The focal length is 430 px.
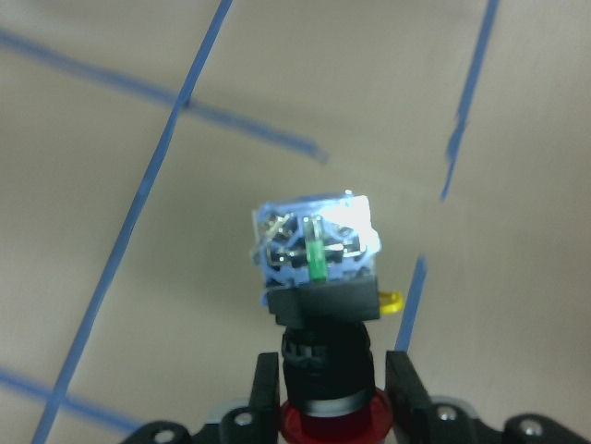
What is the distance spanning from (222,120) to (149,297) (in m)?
0.16

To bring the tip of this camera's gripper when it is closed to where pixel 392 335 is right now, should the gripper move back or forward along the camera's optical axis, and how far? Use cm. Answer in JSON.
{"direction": "forward", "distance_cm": 17.7}

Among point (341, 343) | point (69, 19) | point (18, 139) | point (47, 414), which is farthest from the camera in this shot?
point (69, 19)

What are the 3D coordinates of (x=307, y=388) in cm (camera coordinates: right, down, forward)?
(0.3, 4.9, 12.8)

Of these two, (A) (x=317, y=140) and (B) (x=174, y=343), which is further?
(A) (x=317, y=140)

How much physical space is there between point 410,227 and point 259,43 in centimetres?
21.6

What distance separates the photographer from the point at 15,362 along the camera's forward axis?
326mm

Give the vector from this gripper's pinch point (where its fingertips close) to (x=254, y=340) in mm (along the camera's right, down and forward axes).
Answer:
(-46, 34, 174)

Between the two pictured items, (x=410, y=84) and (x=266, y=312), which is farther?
(x=410, y=84)

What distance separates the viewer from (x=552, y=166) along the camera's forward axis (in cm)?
37.4

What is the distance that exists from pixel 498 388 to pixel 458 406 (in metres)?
0.26

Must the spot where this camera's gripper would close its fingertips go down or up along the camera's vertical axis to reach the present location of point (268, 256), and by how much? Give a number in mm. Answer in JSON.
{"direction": "up", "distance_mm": 48}

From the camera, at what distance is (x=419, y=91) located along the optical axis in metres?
0.39

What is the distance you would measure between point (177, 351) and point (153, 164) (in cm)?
15.7

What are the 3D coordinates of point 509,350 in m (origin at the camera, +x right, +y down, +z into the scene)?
(0.166, 0.099, 0.337)

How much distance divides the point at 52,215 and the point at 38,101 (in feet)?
0.35

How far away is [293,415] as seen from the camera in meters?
0.14

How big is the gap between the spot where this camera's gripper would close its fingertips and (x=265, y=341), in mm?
181

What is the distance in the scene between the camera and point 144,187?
0.36 metres

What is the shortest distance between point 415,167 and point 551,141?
0.417 feet

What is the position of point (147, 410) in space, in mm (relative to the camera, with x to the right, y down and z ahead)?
(-113, 140, 320)

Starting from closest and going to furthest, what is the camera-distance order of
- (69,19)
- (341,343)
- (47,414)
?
(341,343) → (47,414) → (69,19)

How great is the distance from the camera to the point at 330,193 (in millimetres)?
363

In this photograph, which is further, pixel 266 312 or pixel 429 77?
pixel 429 77

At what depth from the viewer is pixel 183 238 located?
0.35 meters

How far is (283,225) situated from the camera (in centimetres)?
12.4

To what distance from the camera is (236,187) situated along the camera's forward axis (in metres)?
0.36
